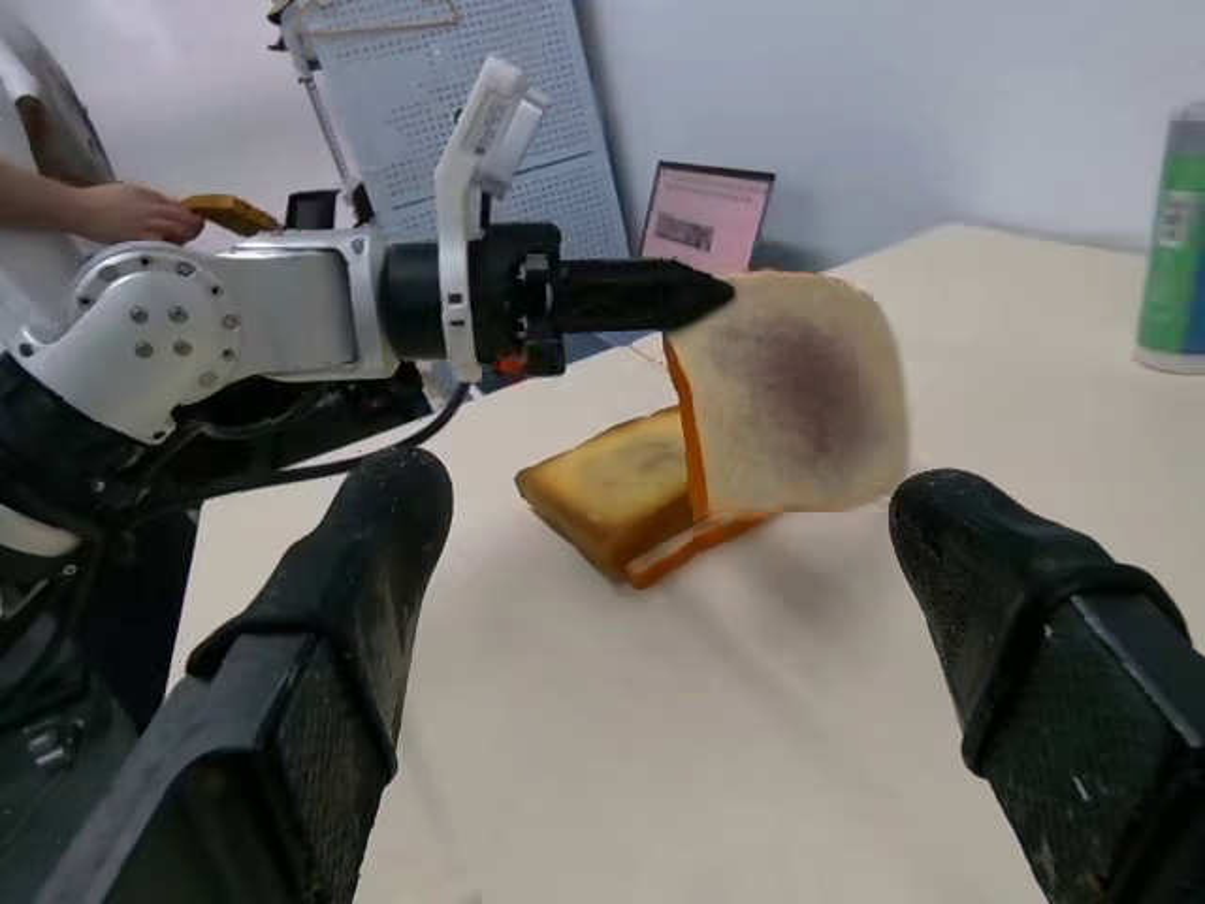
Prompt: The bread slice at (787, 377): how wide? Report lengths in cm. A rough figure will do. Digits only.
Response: 10

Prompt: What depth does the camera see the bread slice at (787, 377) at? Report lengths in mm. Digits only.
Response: 331

